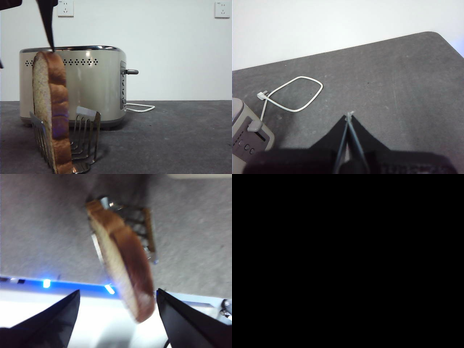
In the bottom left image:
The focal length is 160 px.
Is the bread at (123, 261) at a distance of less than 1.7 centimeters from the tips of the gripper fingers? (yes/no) no
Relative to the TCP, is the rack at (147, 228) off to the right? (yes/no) yes
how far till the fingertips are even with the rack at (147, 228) 17 centimeters
